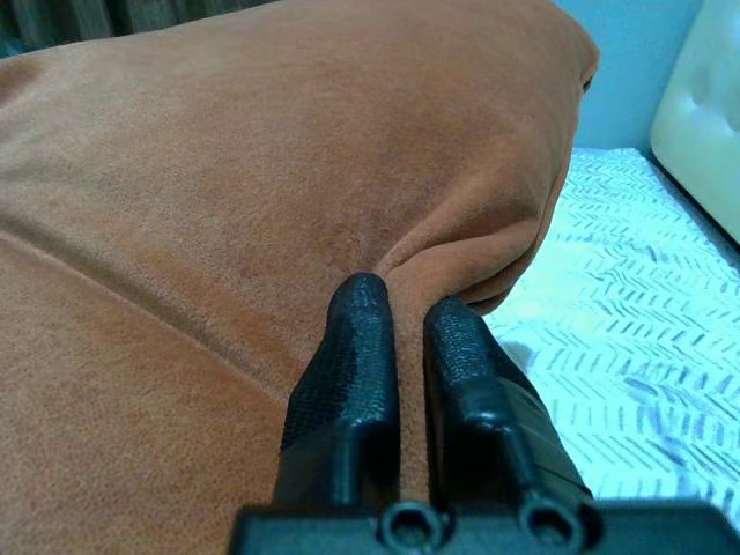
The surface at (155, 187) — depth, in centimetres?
It's 11.7cm away.
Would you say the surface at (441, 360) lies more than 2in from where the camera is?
Yep.
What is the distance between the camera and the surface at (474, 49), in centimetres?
16.6cm, roughly.
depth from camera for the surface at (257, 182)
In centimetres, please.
Its depth is about 11.6cm.
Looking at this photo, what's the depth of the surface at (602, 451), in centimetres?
I'd estimate 40.2cm.
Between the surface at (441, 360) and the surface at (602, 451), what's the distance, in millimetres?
It comes to 406mm.
